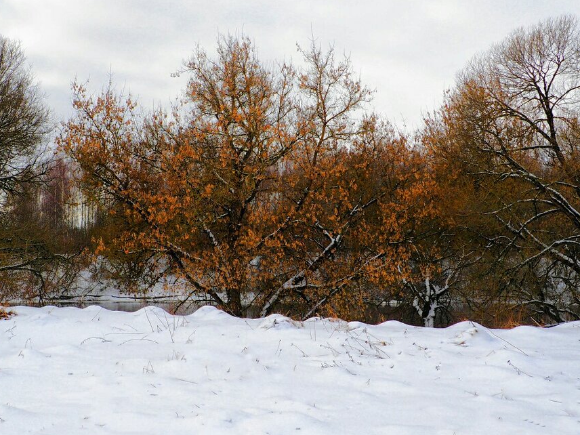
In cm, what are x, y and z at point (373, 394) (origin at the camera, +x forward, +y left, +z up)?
(415, -67, -144)

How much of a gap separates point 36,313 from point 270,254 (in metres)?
8.68

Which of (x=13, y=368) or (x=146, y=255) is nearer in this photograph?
(x=13, y=368)

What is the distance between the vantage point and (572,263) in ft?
49.6

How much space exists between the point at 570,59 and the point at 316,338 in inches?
508

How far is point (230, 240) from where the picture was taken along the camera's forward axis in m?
14.6

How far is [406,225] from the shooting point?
54.1 feet

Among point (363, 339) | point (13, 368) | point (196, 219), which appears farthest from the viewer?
point (196, 219)

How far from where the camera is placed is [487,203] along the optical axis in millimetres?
15700

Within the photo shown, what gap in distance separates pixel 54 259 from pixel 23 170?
3016 millimetres

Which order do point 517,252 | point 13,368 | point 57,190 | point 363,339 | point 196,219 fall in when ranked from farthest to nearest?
point 57,190 > point 517,252 > point 196,219 > point 363,339 > point 13,368

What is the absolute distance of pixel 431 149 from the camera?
1707 centimetres

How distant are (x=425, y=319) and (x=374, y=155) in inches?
257

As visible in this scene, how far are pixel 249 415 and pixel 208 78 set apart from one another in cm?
1335

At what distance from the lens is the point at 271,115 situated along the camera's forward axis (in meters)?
15.3

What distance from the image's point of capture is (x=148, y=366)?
15.0 feet

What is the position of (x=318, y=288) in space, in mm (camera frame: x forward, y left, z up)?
(14911, -812, -2116)

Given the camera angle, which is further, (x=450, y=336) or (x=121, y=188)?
(x=121, y=188)

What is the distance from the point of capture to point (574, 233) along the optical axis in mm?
17442

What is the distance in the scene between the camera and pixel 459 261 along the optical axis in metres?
18.8

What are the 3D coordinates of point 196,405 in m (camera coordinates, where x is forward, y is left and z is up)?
(3.72, 0.70, -1.42)

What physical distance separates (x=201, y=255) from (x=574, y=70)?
11256 millimetres
